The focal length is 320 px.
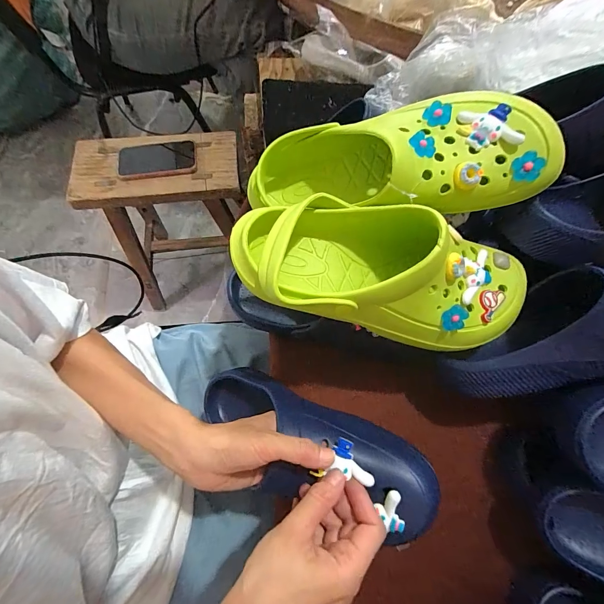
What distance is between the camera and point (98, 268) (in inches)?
46.74

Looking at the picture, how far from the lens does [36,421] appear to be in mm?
245

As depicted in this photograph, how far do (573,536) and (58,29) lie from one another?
7.400 feet

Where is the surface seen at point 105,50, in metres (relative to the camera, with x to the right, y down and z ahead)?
(-0.536, -0.684, 0.880)

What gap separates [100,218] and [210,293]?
584mm

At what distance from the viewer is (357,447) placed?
29.6 cm

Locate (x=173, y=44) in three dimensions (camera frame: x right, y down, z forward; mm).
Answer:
(-310, -619, 777)

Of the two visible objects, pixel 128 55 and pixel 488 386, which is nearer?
pixel 488 386

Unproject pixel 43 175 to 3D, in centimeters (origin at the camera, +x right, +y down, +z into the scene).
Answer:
(-111.5, -54.4, 139.3)

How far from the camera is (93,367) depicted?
307mm

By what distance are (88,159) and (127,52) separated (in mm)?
362

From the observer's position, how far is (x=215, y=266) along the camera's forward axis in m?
1.17

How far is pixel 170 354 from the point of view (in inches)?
18.83

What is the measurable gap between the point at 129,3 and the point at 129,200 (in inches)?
18.99

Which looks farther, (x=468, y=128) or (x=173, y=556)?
(x=173, y=556)

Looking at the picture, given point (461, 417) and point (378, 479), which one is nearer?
point (378, 479)

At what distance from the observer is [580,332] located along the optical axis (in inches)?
10.99

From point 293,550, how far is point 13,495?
7.48 inches

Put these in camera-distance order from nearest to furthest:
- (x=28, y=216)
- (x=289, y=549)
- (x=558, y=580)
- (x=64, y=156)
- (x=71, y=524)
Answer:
(x=289, y=549), (x=71, y=524), (x=558, y=580), (x=28, y=216), (x=64, y=156)

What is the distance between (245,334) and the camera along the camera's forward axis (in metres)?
0.54

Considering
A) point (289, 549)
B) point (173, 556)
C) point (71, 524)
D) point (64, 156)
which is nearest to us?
point (289, 549)

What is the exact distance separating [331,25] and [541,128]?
14.20 inches

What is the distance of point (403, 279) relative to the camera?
0.837ft
